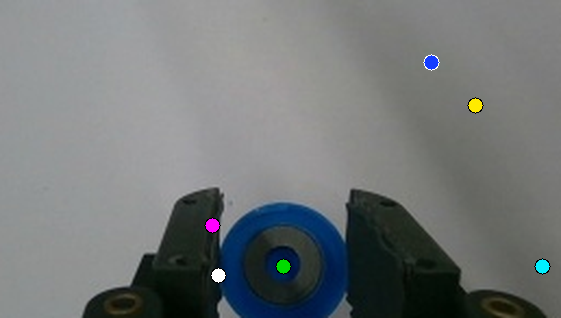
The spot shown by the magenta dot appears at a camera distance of 8.7 cm.
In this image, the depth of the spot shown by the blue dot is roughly 16.7 cm.
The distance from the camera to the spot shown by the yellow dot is 15.8 cm.
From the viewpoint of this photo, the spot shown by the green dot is 8.7 cm away.
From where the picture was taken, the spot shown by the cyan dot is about 13.6 cm away.
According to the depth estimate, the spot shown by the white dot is 8.5 cm from the camera.
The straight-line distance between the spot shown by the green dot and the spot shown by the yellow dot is 10.1 cm.
